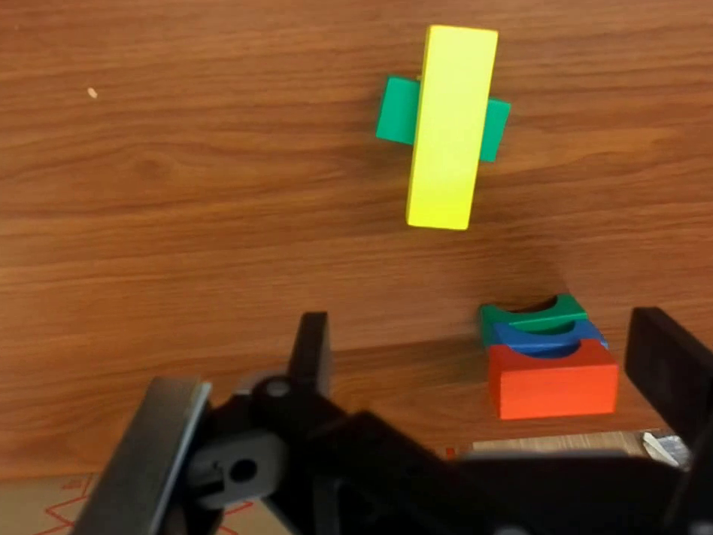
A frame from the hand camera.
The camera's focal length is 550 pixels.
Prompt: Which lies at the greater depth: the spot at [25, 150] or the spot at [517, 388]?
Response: spot at [25, 150]

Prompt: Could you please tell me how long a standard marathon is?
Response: About 42.2 kilometres

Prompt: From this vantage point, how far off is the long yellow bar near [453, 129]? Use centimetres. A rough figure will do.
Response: 26

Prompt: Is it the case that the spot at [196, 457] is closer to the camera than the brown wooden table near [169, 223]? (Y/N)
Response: Y

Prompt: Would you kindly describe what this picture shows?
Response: A black gripper is held above a wooden surface with a few colourful toy blocks, some stacked crosswise and others lined up together.

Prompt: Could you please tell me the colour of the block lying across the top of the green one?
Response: Bright yellow

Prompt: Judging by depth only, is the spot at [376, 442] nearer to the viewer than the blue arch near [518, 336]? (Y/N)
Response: Y

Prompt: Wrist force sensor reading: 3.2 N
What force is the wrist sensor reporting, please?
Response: 3.2 N

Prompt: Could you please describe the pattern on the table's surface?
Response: It has a streaky wood grain with darker lines running roughly from side to side.

